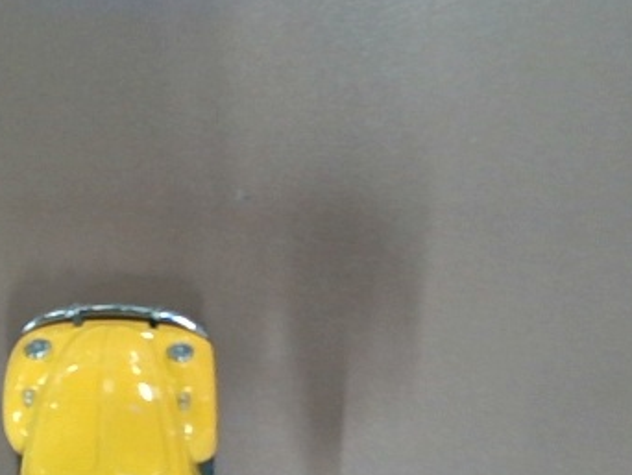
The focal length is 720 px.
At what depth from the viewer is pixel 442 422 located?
17.1 cm

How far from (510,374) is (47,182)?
0.115 metres

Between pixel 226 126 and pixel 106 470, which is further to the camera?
pixel 226 126

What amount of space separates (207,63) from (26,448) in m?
0.090

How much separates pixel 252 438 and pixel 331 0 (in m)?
0.100

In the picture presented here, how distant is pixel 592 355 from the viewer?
0.175 metres

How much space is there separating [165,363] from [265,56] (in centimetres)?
6.9

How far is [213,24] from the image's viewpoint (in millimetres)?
156

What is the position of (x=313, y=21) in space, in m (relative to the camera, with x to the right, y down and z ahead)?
(-0.001, -0.046, 0.159)

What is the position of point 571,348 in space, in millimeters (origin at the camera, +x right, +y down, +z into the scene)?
(59, 26, 174)

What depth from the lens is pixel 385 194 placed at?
0.540ft

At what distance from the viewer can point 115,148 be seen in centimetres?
15.5

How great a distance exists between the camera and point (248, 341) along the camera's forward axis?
0.164 m

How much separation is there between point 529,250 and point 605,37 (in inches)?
1.89

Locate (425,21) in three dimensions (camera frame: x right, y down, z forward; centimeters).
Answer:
(2.3, -4.6, 16.3)

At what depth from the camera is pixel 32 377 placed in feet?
0.466

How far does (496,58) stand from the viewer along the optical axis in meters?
0.166

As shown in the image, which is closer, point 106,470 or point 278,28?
point 106,470

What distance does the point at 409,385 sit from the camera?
169mm

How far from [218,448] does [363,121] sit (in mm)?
82
